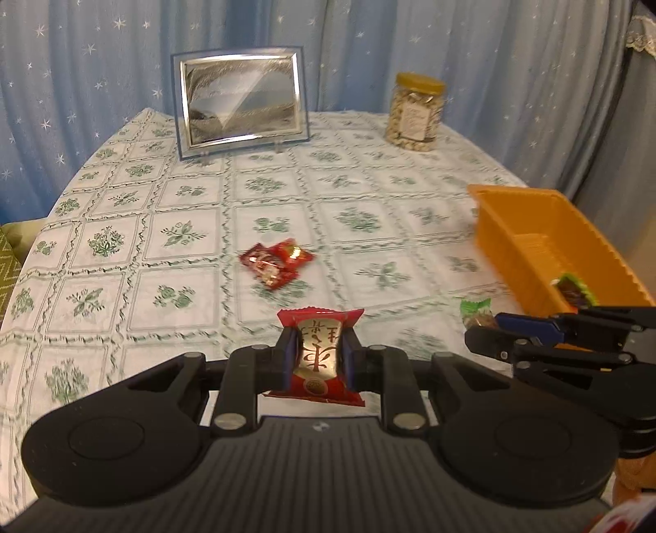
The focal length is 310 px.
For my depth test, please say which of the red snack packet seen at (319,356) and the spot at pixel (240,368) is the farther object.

the red snack packet seen at (319,356)

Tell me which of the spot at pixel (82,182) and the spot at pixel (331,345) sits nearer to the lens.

the spot at pixel (331,345)

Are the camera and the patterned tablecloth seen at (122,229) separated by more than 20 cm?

yes

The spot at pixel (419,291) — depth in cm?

29 cm

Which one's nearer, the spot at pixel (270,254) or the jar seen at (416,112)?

the spot at pixel (270,254)

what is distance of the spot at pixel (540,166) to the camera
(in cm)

103 cm

